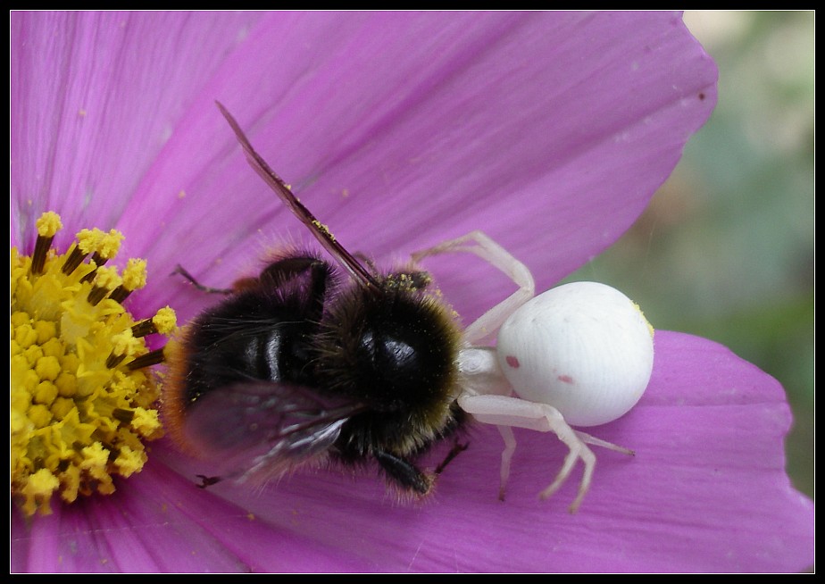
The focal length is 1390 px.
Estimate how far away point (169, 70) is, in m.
0.061
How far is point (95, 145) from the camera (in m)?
0.061
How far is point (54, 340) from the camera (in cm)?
5.6
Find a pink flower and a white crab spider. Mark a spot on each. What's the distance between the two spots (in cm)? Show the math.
Pink flower: pixel (396, 195), depth ~ 6.2 cm
White crab spider: pixel (552, 360), depth ~ 5.3 cm
Offset in the image plane ~ 0.9 cm
Depth offset = 6.2 - 5.3 = 0.9 cm
Total distance = sqrt(offset in the image plane**2 + depth offset**2) = sqrt(0.9**2 + 0.9**2) = 1.3 cm
